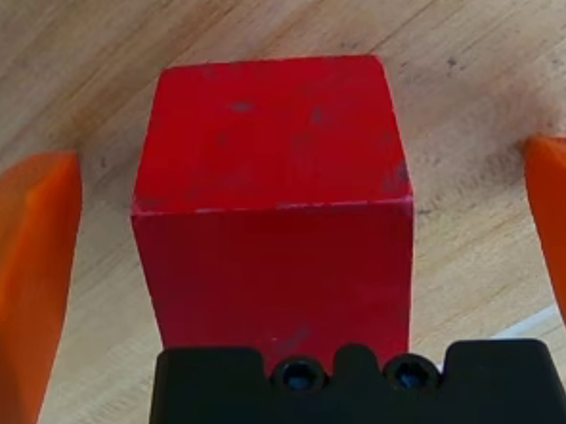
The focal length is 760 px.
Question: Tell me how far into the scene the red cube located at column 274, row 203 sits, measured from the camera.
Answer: About 0.102 m from the camera.

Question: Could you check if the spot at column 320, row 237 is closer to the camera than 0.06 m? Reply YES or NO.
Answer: NO

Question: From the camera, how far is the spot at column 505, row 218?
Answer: Looks like 0.162 m.

